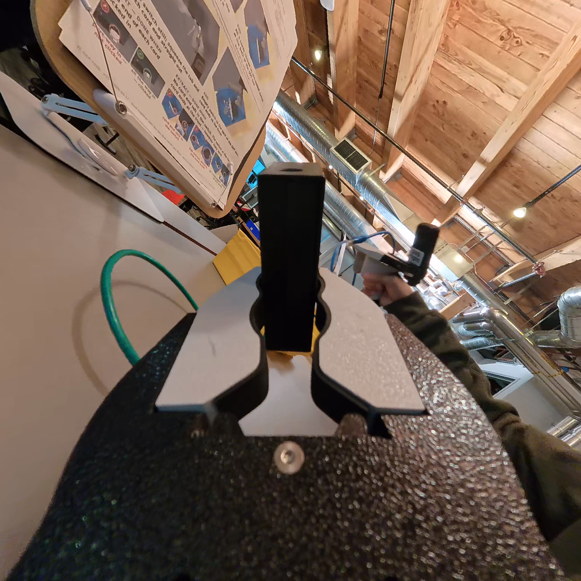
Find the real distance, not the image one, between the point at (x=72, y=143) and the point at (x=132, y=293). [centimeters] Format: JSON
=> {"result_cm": 29.0}
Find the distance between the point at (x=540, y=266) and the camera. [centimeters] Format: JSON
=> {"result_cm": 253.4}
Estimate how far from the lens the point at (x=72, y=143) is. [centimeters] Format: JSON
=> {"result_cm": 35.7}
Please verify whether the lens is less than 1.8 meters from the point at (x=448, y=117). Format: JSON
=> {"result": false}
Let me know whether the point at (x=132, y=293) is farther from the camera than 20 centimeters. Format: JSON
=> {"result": true}
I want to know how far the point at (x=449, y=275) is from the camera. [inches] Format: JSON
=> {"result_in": 142.3}
